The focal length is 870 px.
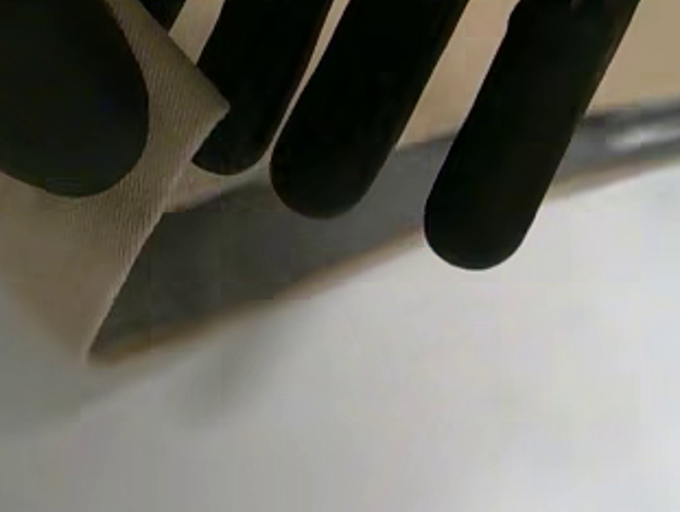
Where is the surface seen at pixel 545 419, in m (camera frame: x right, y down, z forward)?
(0.059, 0.047, 0.261)

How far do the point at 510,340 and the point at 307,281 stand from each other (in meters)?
0.070

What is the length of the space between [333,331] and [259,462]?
41 mm

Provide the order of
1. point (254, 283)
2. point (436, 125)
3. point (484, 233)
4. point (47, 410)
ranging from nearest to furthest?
point (484, 233)
point (47, 410)
point (254, 283)
point (436, 125)

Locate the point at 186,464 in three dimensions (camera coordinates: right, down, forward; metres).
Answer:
(-0.035, 0.048, 0.196)

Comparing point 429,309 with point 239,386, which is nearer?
point 239,386

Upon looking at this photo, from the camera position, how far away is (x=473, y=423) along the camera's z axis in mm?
246

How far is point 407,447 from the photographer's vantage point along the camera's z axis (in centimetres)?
23.2

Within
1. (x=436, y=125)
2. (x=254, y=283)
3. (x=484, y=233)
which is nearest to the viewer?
(x=484, y=233)

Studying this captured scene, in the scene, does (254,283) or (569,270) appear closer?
(254,283)

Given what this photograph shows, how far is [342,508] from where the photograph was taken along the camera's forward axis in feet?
0.708

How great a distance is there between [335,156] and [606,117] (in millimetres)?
211

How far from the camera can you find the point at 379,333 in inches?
9.30

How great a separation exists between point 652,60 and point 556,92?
242mm

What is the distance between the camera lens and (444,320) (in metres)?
0.250

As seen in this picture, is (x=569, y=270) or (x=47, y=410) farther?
(x=569, y=270)

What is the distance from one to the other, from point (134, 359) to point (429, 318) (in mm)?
89

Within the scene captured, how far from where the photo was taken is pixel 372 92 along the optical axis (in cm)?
12.9

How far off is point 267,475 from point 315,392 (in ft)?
0.082

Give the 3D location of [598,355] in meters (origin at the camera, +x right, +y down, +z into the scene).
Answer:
(0.079, 0.031, 0.281)

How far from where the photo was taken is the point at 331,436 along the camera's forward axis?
22.0 cm

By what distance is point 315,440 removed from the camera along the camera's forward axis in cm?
21.7

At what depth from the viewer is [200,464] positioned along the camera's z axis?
198 millimetres
